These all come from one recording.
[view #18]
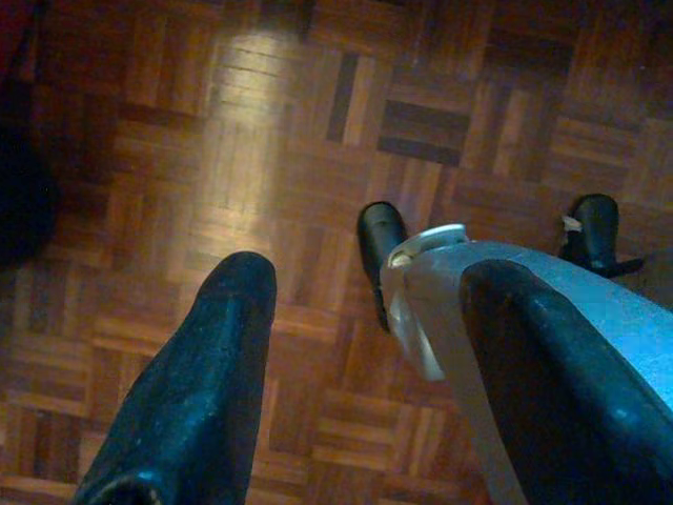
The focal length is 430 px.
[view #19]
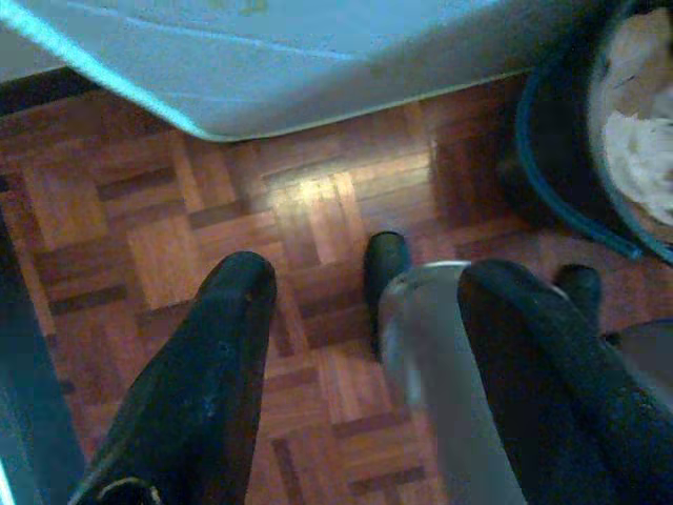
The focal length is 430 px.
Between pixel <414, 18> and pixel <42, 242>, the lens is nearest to pixel <414, 18>.
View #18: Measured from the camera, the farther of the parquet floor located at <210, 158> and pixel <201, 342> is the parquet floor located at <210, 158>.
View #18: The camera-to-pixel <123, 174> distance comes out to 0.631 metres.
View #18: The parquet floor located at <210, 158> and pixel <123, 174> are 0.133 metres apart.
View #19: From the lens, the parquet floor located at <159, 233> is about 0.642 metres away.
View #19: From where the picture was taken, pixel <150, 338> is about 0.662 metres away.
